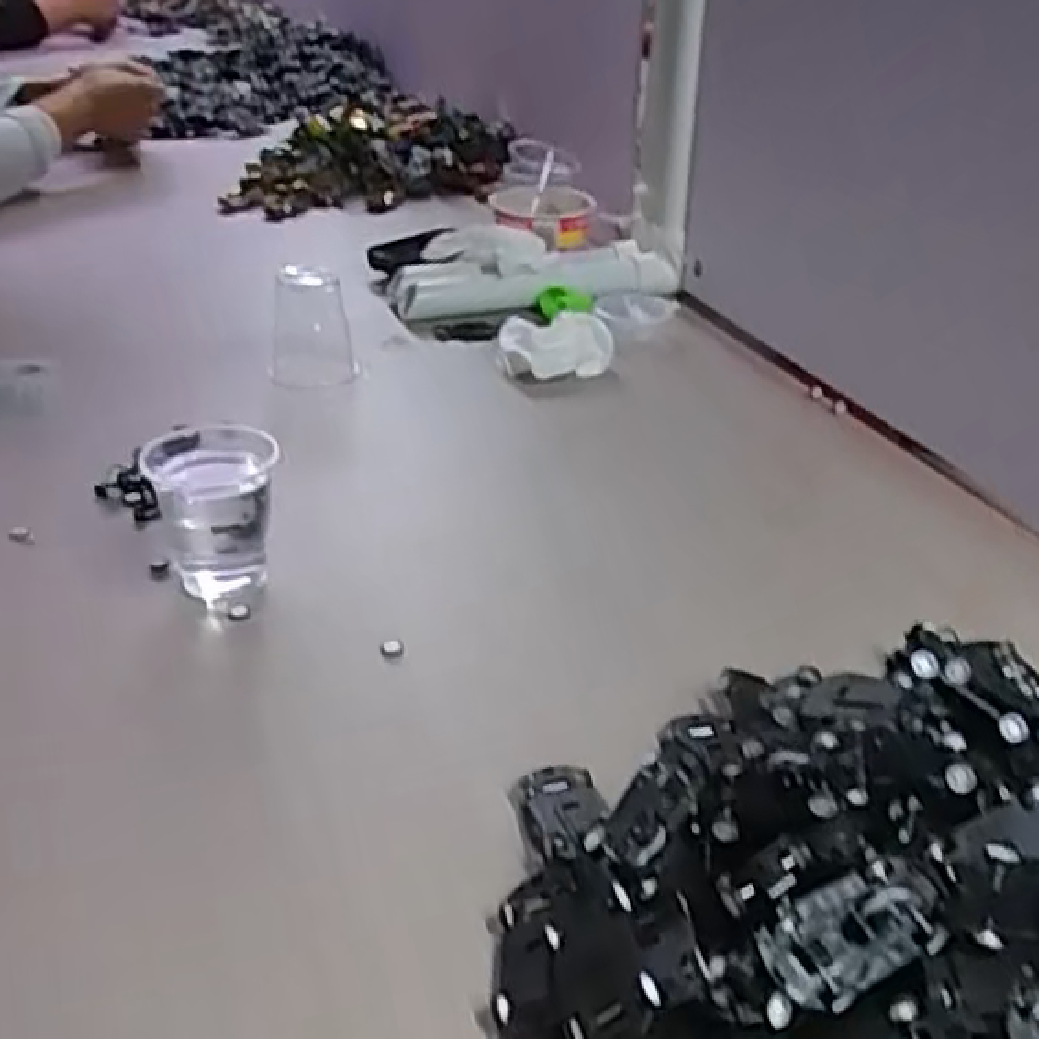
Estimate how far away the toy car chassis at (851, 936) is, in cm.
33.9
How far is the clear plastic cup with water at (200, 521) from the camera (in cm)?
57.8
